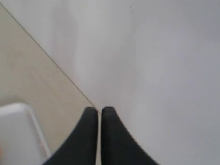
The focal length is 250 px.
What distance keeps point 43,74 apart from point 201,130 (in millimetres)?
418

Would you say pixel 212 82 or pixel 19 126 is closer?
pixel 212 82

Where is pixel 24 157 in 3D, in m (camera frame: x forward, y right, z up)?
(0.473, -0.153, -0.133)

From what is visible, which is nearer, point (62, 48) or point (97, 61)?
point (97, 61)

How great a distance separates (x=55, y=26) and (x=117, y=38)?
238 millimetres

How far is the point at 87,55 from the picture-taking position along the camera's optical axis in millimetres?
531

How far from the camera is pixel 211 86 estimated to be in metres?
0.318

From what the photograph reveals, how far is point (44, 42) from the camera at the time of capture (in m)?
0.693

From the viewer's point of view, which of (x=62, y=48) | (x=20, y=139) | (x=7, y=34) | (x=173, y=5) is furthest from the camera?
(x=7, y=34)

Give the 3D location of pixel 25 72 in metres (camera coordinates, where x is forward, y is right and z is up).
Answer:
(0.642, -0.214, 0.026)

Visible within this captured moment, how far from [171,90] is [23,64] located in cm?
43.1

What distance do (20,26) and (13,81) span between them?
0.857 ft

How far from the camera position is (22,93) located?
58.7 centimetres

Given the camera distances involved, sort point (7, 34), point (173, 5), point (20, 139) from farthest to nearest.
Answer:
point (7, 34) → point (20, 139) → point (173, 5)

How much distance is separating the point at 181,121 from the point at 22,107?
33.6 centimetres

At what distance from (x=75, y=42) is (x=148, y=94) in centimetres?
21.8

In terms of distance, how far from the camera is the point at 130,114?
48.8 cm

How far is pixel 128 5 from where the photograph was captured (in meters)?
0.378

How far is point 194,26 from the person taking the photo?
30.0cm

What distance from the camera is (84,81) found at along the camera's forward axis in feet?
1.906

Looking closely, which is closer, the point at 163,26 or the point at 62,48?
the point at 163,26

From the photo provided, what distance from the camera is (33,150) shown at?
1.592 ft

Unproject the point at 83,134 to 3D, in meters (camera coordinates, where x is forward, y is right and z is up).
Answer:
(0.090, -0.009, -0.018)
